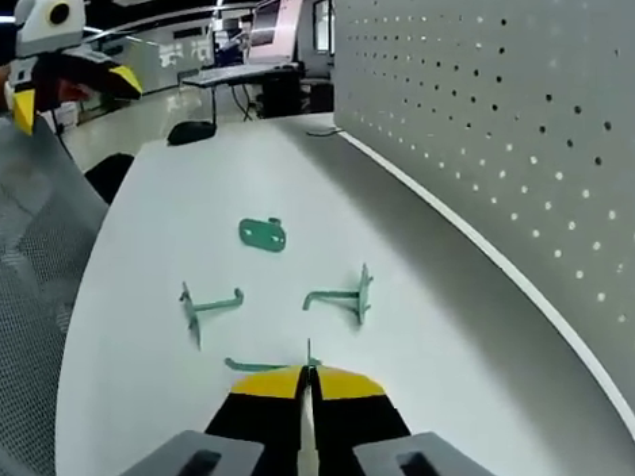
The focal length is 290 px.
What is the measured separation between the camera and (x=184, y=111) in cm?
419.2

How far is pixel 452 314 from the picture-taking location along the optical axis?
18.5 centimetres

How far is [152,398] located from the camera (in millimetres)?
129

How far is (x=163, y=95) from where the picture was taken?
15.687ft

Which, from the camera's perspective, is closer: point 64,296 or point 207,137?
point 64,296

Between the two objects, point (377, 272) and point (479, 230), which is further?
point (479, 230)

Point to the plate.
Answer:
(261, 234)

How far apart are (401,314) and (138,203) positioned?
32.1 centimetres

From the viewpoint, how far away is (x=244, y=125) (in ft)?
1.870

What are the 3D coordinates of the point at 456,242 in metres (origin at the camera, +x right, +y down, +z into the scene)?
(0.133, 0.005, 0.251)

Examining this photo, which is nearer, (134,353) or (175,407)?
(175,407)

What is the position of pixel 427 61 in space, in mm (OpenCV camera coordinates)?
(118, -184, 244)

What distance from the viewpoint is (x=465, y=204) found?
0.256 m

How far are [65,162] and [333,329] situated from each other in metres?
0.361

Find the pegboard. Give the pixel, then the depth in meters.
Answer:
(528, 104), 0.155 meters

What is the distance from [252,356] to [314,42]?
19.434 feet

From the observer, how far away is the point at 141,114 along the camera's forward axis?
406.8cm

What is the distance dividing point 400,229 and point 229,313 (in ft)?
0.564

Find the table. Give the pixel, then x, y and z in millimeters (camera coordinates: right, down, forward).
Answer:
(152, 252), at (-153, 14, 234)

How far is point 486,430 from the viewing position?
114 mm

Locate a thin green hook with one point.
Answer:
(274, 364)
